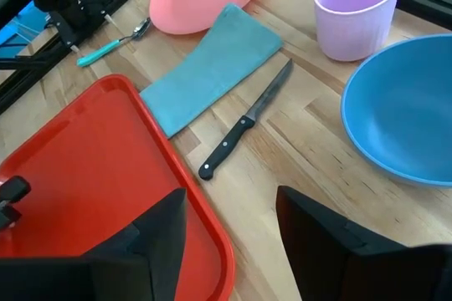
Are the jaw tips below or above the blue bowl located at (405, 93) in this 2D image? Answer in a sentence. The jaw tips appear below the blue bowl located at (405, 93) in the 2D image.
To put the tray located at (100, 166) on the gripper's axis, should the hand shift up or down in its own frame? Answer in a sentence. The gripper should go down.
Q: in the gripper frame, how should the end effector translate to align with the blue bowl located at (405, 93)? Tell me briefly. 208 mm to the right and 12 mm up.
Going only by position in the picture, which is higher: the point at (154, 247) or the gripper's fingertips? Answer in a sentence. The gripper's fingertips are higher in the picture.
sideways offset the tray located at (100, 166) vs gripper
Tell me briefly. About 186 mm to the left.
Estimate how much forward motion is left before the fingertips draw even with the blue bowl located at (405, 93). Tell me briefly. Looks like 203 mm.
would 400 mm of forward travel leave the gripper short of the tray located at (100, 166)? no
